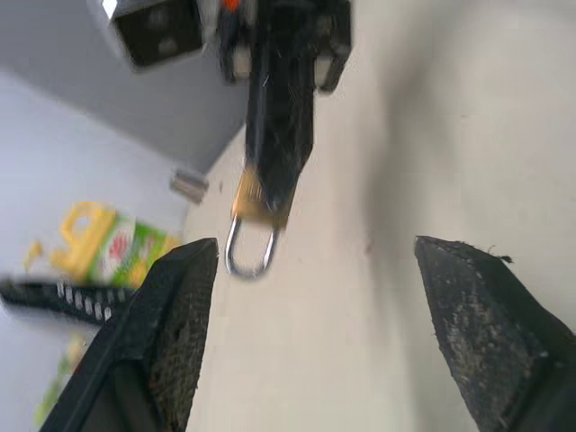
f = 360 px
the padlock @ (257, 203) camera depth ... 129 mm.
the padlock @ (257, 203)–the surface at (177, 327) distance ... 68 mm.
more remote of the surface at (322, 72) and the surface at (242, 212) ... The surface at (322, 72).
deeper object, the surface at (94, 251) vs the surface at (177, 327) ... The surface at (94, 251).
